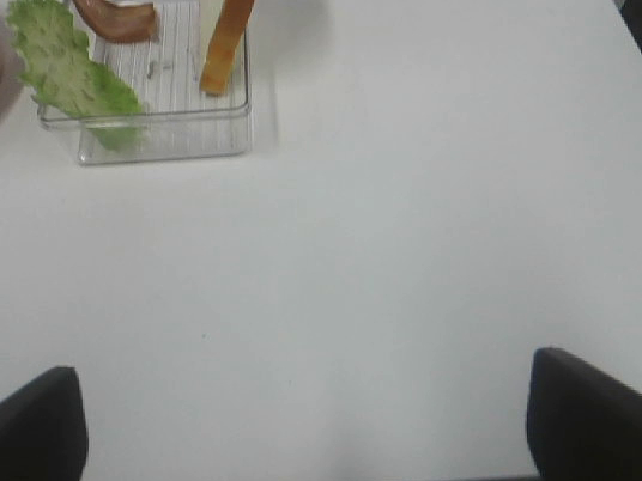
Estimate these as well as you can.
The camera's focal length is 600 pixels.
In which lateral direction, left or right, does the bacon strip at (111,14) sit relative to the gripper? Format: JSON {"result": "left"}
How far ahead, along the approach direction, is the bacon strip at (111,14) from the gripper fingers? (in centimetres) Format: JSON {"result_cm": 39.9}
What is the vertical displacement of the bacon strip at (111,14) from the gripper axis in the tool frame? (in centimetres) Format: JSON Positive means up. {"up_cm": 7.1}
